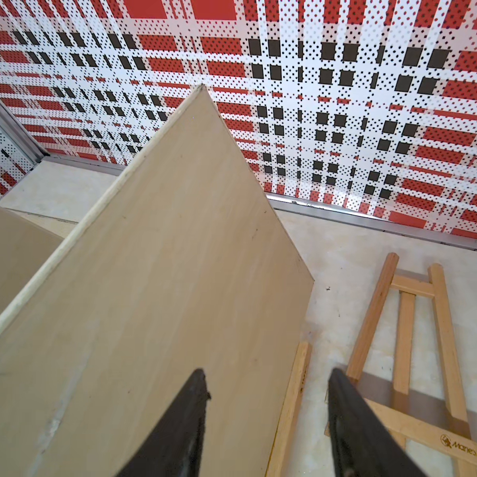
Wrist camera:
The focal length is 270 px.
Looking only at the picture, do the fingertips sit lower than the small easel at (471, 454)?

no

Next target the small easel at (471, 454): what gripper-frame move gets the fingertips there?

right 23 cm, down 25 cm, forward 10 cm

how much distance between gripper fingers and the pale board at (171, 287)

12 cm

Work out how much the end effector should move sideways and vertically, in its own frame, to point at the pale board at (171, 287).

left 7 cm, down 3 cm

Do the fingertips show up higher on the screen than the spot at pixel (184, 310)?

no

